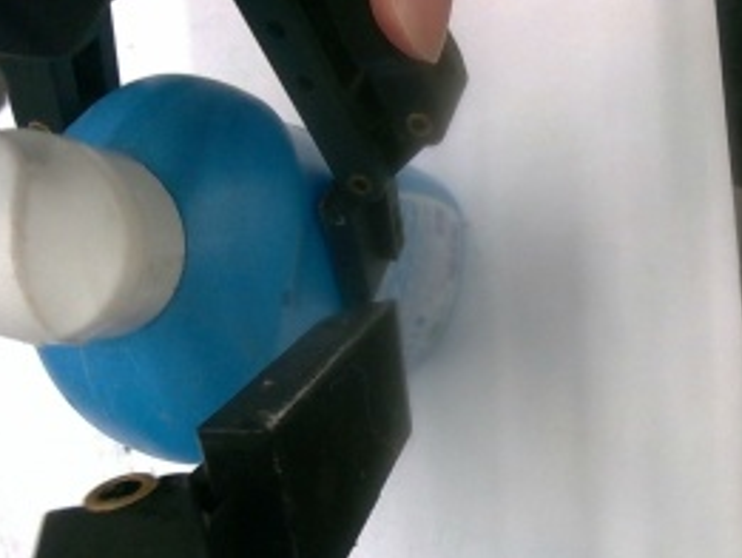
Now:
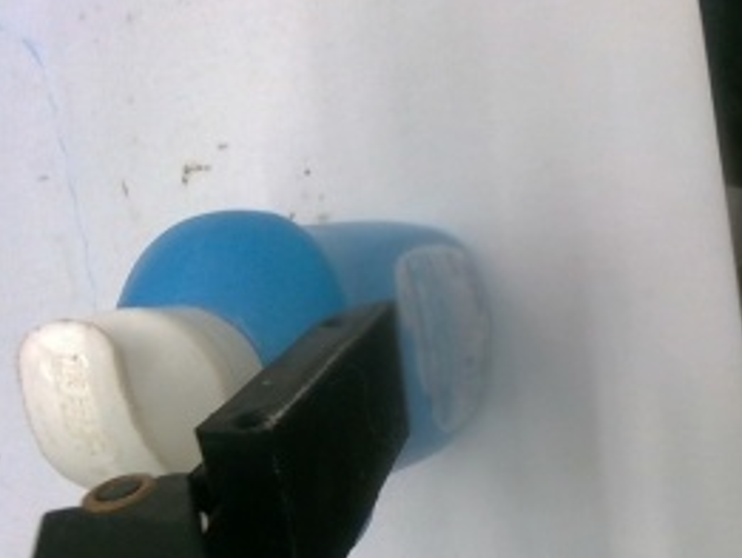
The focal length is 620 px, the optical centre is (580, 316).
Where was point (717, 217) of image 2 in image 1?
[721, 197]
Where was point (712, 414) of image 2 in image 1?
[705, 396]
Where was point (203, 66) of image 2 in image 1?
[201, 13]
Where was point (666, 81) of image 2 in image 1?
[676, 56]
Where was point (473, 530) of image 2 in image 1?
[456, 506]
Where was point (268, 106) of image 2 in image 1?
hidden
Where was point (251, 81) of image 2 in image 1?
hidden
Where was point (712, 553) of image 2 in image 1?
[698, 539]
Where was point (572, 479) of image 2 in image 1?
[561, 457]
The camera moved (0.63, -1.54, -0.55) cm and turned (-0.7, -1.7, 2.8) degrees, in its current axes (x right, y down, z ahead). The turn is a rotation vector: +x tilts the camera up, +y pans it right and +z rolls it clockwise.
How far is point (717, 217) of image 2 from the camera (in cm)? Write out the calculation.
Same point in image 1: (721, 197)
Lens distortion: small
Without the rotation = (721, 197) rotated by (0.7, 1.7, -2.8) degrees = (735, 181)
Disparity in y = 181 - 217 = -36 px
Pixels from centre = 181 - 316 = -135 px
Depth = (focal length * move down - pixels from centre * move ahead) / disparity = (620 * (-1.54) - (-135) * (-0.55)) / (-36) = (-954.8 - 74.25) / (-36) = -1029.05 / (-36) = 28.6 cm
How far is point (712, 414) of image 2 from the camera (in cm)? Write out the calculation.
Same point in image 1: (705, 396)
Lens distortion: small
Without the rotation = (705, 396) rotated by (0.7, 1.7, -2.8) degrees = (728, 382)
Disparity in y = 382 - 414 = -32 px
Pixels from centre = 382 - 316 = 66 px
Depth = (focal length * move down - pixels from centre * move ahead) / disparity = (620 * (-1.54) - 66 * (-0.55)) / (-32) = (-954.8 - (-36.3)) / (-32) = -918.5 / (-32) = 28.7 cm
